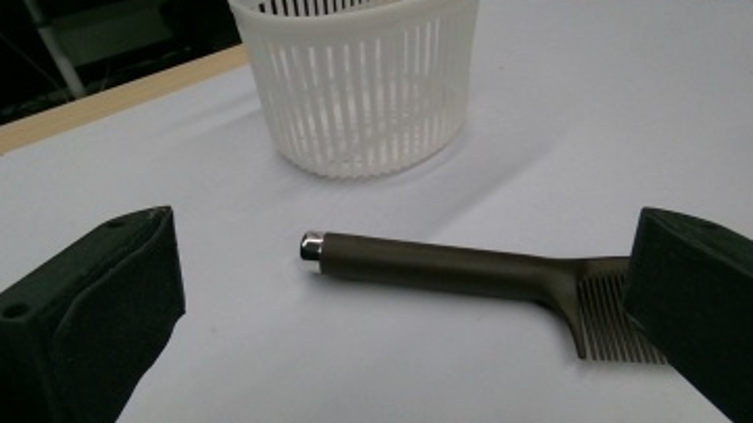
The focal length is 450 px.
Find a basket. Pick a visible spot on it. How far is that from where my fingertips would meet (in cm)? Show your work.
Where the fingertips would meet: at (411, 229), depth: about 11.2 cm
Basket: at (357, 36), depth: about 19.4 cm
Ahead = object depth - fingertip depth = 19.4 - 11.2 = 8.2 cm
Right of the fingertips: about -1.6 cm
Down from the fingertips: about -8.1 cm
Distance = sqrt(ahead^2 + right^2 + down^2) = sqrt(8.2^2 + (-1.6)^2 + (-8.1)^2) = 11.6 cm
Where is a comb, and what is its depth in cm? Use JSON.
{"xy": [574, 286], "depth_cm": 18.3}
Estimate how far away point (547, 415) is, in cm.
15.5
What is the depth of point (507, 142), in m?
0.277
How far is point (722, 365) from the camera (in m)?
0.071
